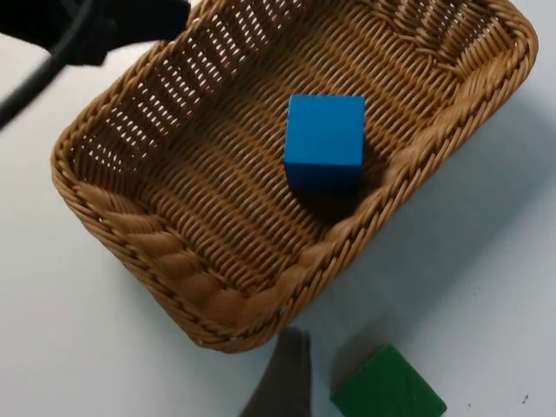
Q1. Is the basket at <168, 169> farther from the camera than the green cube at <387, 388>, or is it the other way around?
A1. The basket is further.

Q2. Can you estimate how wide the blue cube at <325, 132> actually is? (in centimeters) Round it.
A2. I'd say 5 centimeters.

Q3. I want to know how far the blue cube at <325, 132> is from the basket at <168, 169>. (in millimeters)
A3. Around 130 millimeters.

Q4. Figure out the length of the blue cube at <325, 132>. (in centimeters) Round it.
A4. Roughly 7 centimeters.

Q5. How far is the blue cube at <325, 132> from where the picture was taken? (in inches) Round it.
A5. The depth is 13 inches.

